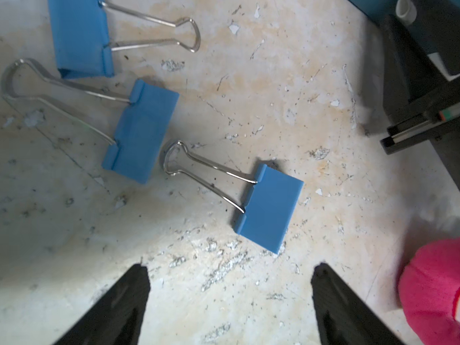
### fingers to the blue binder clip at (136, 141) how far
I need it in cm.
8.2

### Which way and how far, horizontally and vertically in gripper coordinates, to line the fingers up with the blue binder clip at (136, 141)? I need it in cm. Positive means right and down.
[-5.5, -3.5]

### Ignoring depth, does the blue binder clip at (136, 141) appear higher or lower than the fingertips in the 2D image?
higher

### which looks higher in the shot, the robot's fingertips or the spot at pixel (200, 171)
the spot at pixel (200, 171)

